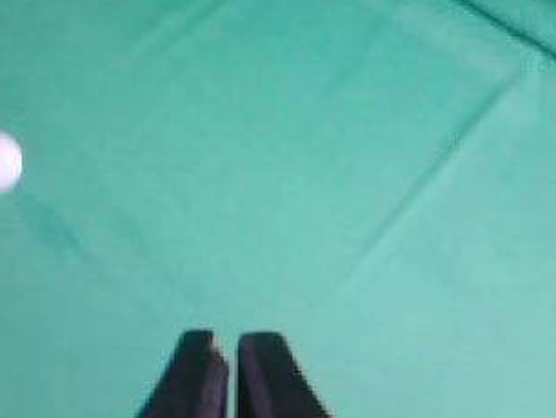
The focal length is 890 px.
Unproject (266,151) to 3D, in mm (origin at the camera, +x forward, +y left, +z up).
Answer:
(647, 9, 42)

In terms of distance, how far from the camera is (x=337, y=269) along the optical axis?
605 mm

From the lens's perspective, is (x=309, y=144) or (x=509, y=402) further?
(x=309, y=144)

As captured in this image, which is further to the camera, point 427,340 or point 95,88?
point 95,88

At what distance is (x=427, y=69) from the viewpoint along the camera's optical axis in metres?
0.69

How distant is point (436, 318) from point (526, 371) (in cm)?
6.1

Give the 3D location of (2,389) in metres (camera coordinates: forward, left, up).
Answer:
(0.551, 0.168, -0.110)

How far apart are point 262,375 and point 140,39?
61.5 cm

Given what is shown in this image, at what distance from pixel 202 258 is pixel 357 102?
0.571 feet

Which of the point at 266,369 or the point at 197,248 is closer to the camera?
the point at 266,369

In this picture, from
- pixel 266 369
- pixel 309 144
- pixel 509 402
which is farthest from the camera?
pixel 309 144

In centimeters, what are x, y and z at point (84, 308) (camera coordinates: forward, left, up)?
(57.9, 12.5, -6.4)

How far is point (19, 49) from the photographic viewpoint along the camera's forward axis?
675 millimetres

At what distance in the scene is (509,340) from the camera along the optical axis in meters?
0.59

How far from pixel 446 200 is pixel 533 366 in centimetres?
12.4

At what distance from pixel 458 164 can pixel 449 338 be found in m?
0.13

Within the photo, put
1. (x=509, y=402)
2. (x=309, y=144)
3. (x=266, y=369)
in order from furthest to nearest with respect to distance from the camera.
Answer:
(x=309, y=144), (x=509, y=402), (x=266, y=369)

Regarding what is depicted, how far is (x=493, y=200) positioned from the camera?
2.099 feet

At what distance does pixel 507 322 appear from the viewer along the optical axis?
0.60m

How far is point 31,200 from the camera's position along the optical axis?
24.18 inches

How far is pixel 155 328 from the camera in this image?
1.891 feet

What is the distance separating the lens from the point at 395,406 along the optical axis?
565 millimetres

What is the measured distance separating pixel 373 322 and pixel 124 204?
187 mm
